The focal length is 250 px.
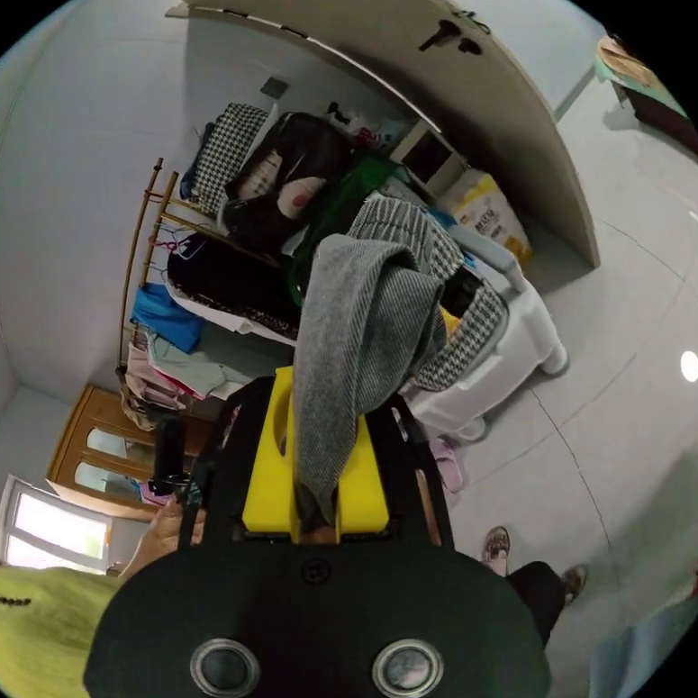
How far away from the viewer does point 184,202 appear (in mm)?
711

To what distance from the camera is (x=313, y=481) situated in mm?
65

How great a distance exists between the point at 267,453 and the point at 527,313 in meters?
0.579

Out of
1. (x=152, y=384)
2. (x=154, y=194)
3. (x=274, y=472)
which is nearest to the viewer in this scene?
(x=274, y=472)

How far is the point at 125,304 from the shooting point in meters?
1.007

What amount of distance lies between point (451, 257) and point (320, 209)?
1.488 feet

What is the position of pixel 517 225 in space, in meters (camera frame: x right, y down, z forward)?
(0.668, -0.499, 0.824)

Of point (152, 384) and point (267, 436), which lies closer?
point (267, 436)

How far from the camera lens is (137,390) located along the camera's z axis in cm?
109.7

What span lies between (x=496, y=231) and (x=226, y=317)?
1029 mm

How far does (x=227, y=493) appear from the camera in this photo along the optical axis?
0.190ft

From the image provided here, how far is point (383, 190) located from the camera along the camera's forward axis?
677 mm

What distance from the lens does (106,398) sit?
1363 millimetres

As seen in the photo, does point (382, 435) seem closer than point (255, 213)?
Yes

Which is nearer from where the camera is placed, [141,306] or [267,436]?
[267,436]

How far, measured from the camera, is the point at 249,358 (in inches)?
45.72

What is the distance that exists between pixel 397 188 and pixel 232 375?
973mm

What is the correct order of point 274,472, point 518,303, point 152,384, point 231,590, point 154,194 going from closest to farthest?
1. point 231,590
2. point 274,472
3. point 518,303
4. point 154,194
5. point 152,384

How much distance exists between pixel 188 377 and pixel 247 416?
1.048m

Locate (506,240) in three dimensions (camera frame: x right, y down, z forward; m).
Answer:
(0.629, -0.440, 0.862)

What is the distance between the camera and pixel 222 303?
75.6 cm

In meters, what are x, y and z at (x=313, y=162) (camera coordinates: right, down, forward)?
(-0.088, -0.560, 0.644)

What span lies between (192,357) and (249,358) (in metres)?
0.281
